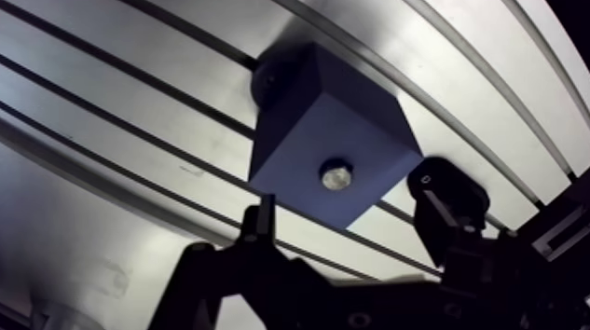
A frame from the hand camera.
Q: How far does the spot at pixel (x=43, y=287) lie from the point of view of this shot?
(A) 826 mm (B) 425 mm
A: B
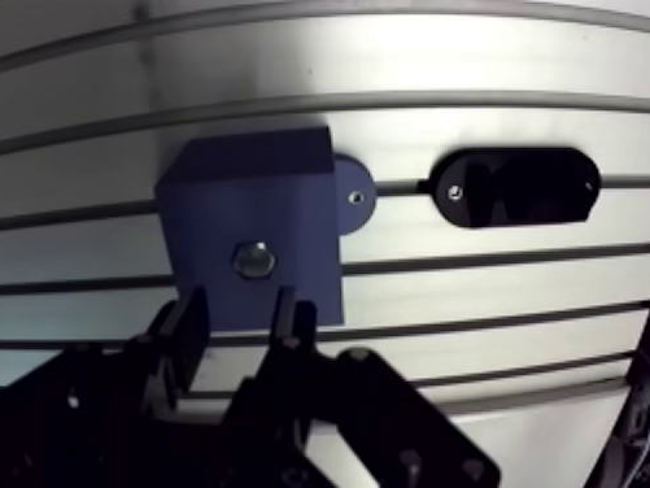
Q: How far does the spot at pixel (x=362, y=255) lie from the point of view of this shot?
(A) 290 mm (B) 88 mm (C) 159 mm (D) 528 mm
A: A
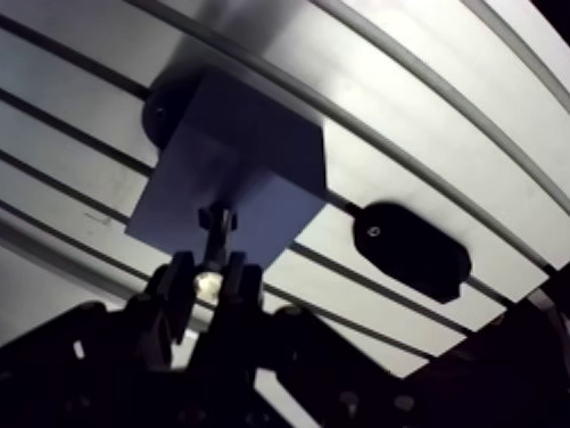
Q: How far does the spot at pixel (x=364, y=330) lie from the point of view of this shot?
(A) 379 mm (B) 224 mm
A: A
